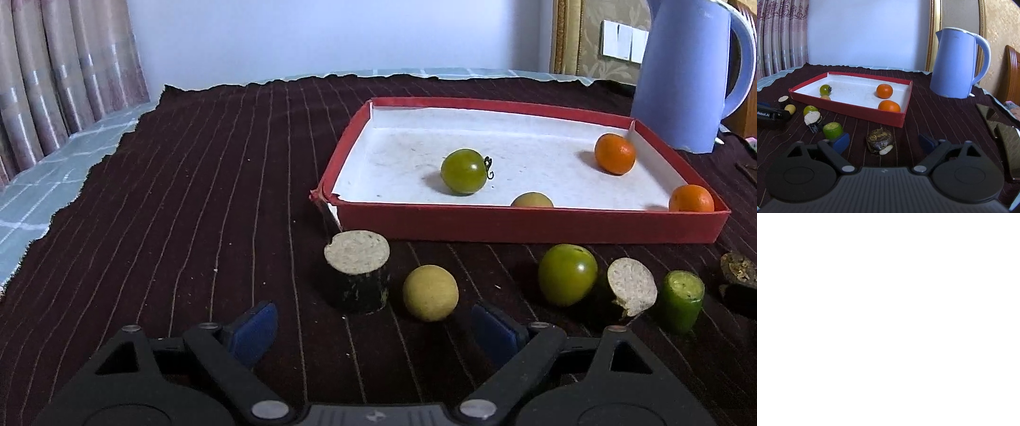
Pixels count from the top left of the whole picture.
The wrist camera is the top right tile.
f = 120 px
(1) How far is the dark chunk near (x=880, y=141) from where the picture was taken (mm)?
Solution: about 156 millimeters
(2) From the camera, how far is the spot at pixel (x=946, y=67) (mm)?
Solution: about 327 millimeters
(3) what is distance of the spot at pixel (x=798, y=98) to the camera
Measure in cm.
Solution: about 26.2 centimeters
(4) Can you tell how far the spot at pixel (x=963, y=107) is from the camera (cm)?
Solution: about 29.2 centimeters
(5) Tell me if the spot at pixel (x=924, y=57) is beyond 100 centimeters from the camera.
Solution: no
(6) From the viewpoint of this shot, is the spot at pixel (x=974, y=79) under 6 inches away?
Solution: no
